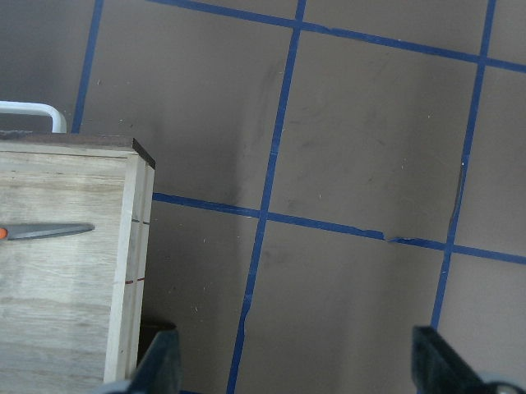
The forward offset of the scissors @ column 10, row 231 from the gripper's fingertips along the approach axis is 194 millimeters.
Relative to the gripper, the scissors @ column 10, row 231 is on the left.
